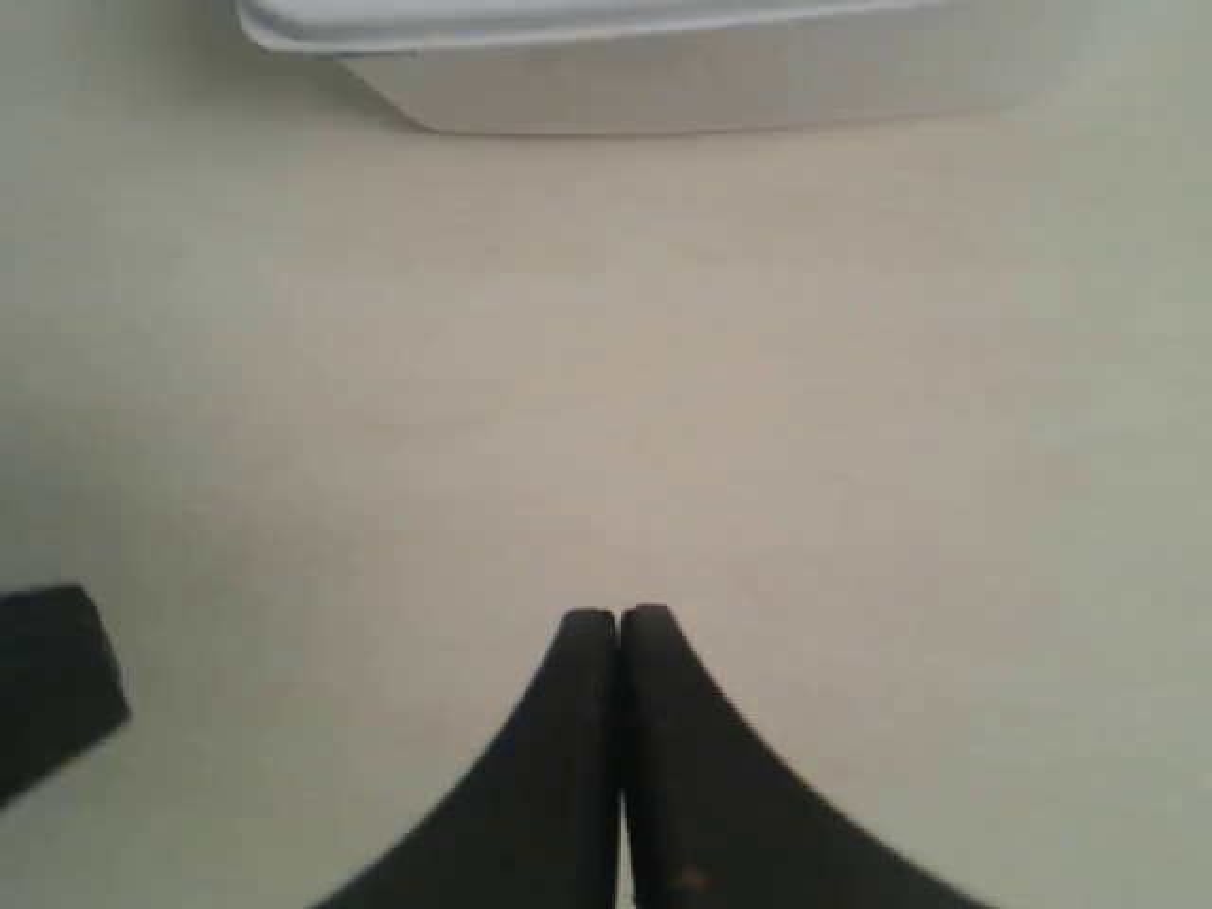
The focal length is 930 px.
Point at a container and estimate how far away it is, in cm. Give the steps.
Location: (661, 55)
Edges: (347, 68), (1014, 68)
Apparent size = 1014 - 347 = 667 px
Actual size ≈ 14.0 cm
Depth = focal length × actual size / apparent size = 930 × 14.0 / 667 = 19.5 cm
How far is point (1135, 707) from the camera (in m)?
0.18
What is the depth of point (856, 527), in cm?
20.5
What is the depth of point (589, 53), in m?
0.18
